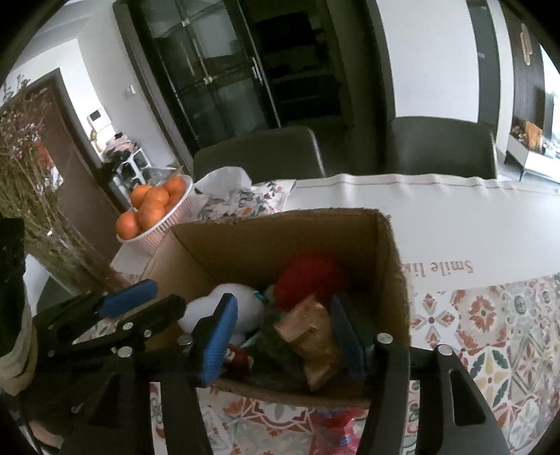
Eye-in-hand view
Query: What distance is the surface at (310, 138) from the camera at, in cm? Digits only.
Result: 46.2
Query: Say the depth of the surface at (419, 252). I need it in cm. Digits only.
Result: 29.0
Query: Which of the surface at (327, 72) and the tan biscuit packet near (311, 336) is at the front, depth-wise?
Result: tan biscuit packet near (311, 336)
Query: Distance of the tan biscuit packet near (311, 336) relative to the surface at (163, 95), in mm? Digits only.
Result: 1767
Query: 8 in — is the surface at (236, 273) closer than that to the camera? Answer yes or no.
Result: No.
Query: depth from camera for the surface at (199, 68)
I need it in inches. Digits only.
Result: 39.6
